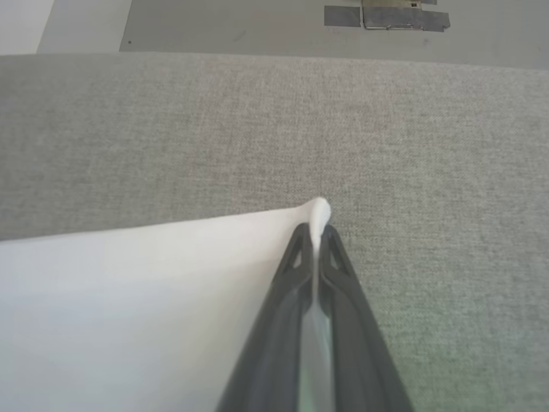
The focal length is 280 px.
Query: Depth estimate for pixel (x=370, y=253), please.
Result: 3.7 inches, roughly.
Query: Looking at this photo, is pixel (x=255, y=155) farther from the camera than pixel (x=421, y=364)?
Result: yep
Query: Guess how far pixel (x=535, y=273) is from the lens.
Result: Looks like 3.3 inches.
